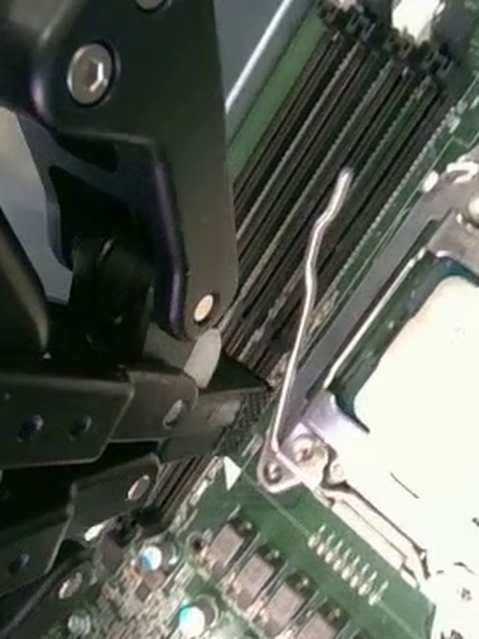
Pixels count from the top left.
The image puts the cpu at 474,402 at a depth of 0.152 m.
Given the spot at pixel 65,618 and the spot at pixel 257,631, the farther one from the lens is the spot at pixel 65,618.
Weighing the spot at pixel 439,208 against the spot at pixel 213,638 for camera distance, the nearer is the spot at pixel 439,208.
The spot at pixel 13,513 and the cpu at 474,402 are 0.102 m apart.
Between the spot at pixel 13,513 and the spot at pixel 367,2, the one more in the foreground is the spot at pixel 13,513.
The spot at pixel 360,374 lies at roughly 0.168 m from the camera.
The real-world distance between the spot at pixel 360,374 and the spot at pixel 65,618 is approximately 0.127 m.
